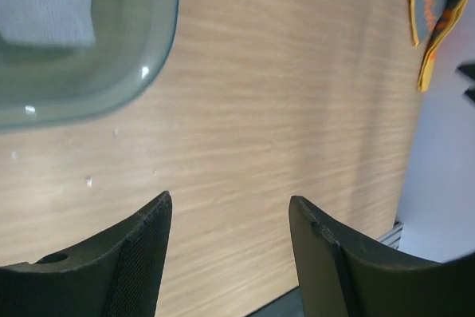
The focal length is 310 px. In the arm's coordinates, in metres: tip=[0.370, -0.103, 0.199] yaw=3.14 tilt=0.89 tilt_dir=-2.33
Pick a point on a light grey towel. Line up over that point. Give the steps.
Light grey towel: at (43, 1)
Where the gripper would land: (102, 137)
Offset right in the picture ≈ -0.036 m
Offset up in the picture ≈ 0.106 m
Picture right, in the arm's axes = (cos(yaw), sin(yaw)) = (cos(3.14), sin(3.14)) = (-1.000, 0.002)
Picture up, in the arm's axes = (-sin(yaw), cos(yaw)) = (-0.002, -1.000)
Move = offset right × picture right + offset up × picture up = -0.036 × (-1.000, 0.002) + 0.106 × (-0.002, -1.000) = (0.036, -0.106) m
New position = tip + move = (0.370, -0.103) + (0.036, -0.106) = (0.406, -0.209) m
Distance to move = √(0.036² + (-0.106)²) = 0.112 m
Lined up before moving (within 0.02 m)? 0.112 ≥ 0.02, so no
